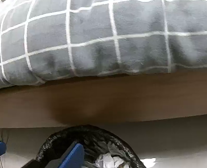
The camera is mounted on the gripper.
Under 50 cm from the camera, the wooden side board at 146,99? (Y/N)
Y.
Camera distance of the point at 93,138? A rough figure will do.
37 cm.
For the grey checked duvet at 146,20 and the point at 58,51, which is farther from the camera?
The point at 58,51.
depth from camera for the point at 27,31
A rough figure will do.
15 cm.
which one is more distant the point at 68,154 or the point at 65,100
The point at 65,100.
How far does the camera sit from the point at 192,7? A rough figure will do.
12 cm.
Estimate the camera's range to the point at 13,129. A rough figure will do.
73 cm.
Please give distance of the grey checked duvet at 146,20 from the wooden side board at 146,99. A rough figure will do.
14 cm.
